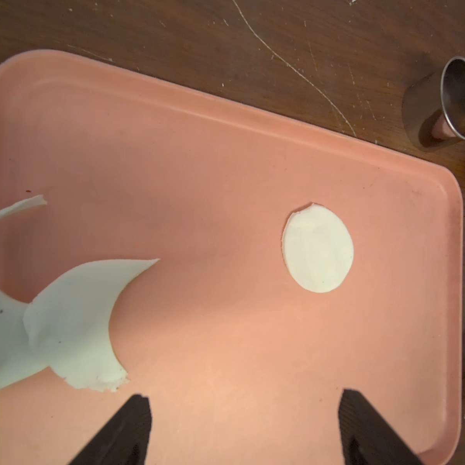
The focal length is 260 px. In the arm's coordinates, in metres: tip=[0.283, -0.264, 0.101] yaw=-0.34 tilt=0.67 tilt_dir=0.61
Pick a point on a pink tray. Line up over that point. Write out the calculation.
Pink tray: at (171, 173)
Going straight down, the gripper lands at: (179, 339)
Error right in the image: about -0.007 m
Error up in the image: about 0.100 m
Image right, in the arm's axes = (cos(yaw), sin(yaw)) = (cos(-0.34), sin(-0.34)) = (0.943, -0.333)
Image up, in the arm's axes = (-sin(yaw), cos(yaw)) = (0.333, 0.943)
Move = error right * image right + error up * image up = -0.007 * (0.943, -0.333) + 0.100 * (0.333, 0.943) = (0.027, 0.097) m
Target = tip + move = (0.283, -0.264) + (0.027, 0.097) = (0.310, -0.167) m
Distance to move = sqrt(0.027^2 + 0.097^2) = 0.101 m
Lined up before the move (within 0.02 m)? 0.101 >= 0.02, so no
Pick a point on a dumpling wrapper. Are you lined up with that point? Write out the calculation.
Dumpling wrapper: at (67, 315)
Going straight down, the gripper lands at: (179, 339)
Error right in the image: about -0.062 m
Error up in the image: about 0.020 m
Image right, in the arm's axes = (cos(yaw), sin(yaw)) = (cos(-0.34), sin(-0.34)) = (0.943, -0.333)
Image up, in the arm's axes = (-sin(yaw), cos(yaw)) = (0.333, 0.943)
Move = error right * image right + error up * image up = -0.062 * (0.943, -0.333) + 0.020 * (0.333, 0.943) = (-0.052, 0.040) m
Target = tip + move = (0.283, -0.264) + (-0.052, 0.040) = (0.231, -0.224) m
Distance to move = sqrt((-0.052)^2 + 0.040^2) = 0.066 m
Lined up (within 0.02 m)? 0.066 >= 0.02, so no
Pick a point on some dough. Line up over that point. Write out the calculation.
Dough: at (315, 243)
Going straight down, the gripper lands at: (179, 339)
Error right in the image: about 0.109 m
Error up in the image: about 0.061 m
Image right, in the arm's axes = (cos(yaw), sin(yaw)) = (cos(-0.34), sin(-0.34)) = (0.943, -0.333)
Image up, in the arm's axes = (-sin(yaw), cos(yaw)) = (0.333, 0.943)
Move = error right * image right + error up * image up = 0.109 * (0.943, -0.333) + 0.061 * (0.333, 0.943) = (0.123, 0.021) m
Target = tip + move = (0.283, -0.264) + (0.123, 0.021) = (0.406, -0.243) m
Distance to move = sqrt(0.123^2 + 0.021^2) = 0.125 m
Lined up before the move (within 0.02 m)? 0.125 >= 0.02, so no
